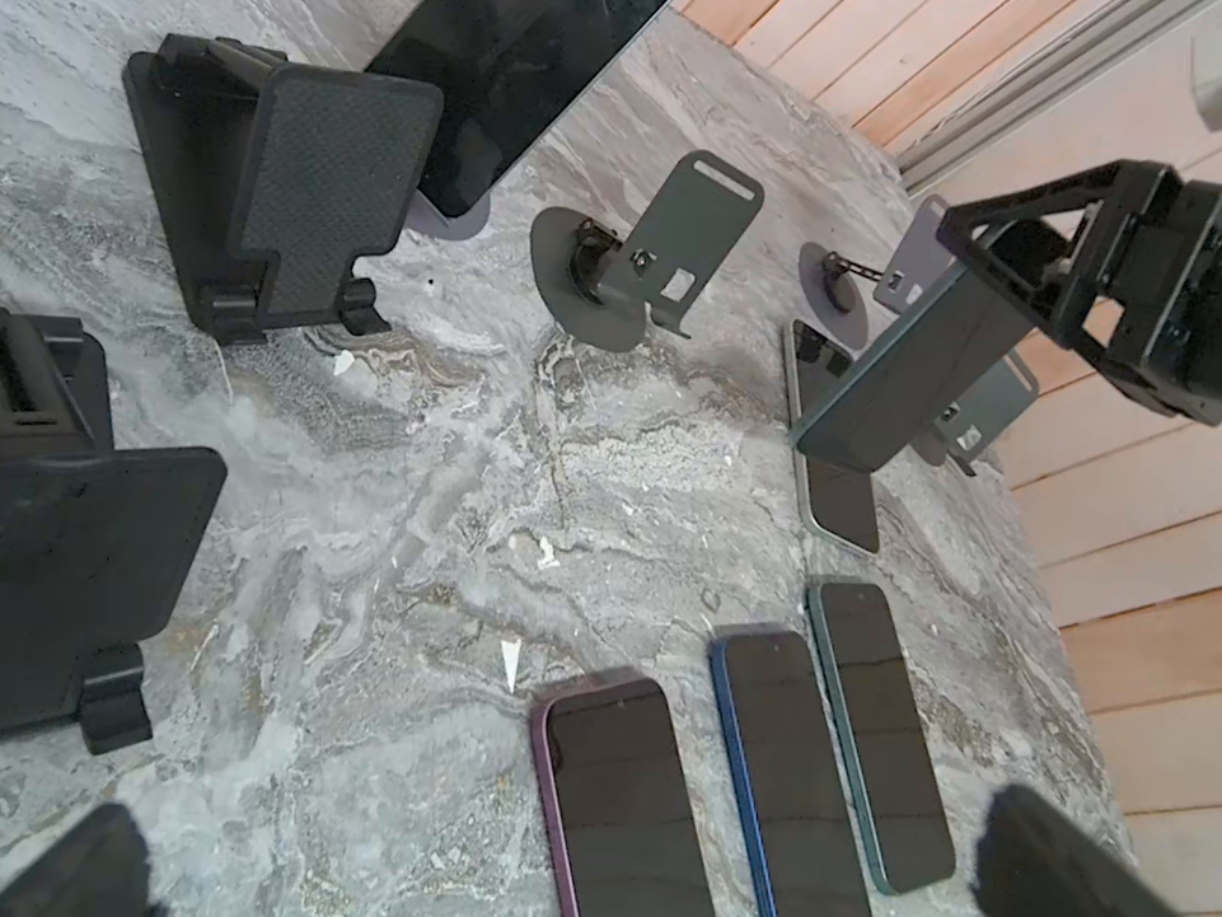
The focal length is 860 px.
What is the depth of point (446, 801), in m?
0.307
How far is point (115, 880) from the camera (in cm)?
8.7
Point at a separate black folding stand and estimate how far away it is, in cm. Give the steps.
Position in the image: (284, 151)
Edges: (227, 342), (289, 61)
Size in the image = √((289 - 227)² + (342 - 61)²) = 288 px
Physical size ≈ 9.8 cm
Distance = focal length × physical size / size in the image = 860 × 9.8 / 288 = 29.3 cm
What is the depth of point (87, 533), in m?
0.193
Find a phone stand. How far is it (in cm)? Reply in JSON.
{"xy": [13, 538], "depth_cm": 18.3}
